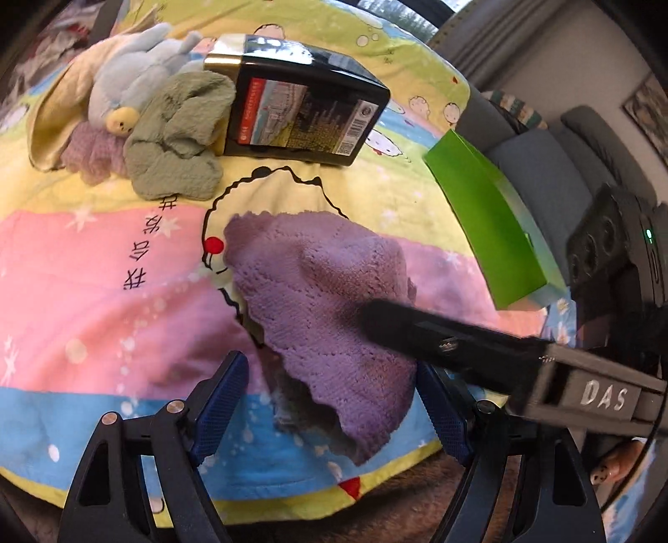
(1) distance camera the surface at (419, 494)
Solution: The camera is 0.136 metres from the surface at (419, 494).
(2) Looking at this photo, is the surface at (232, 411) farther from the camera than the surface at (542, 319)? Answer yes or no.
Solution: No.
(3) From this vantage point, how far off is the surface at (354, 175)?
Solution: 0.241 metres.
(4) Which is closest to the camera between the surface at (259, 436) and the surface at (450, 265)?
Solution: The surface at (259, 436) is closer.
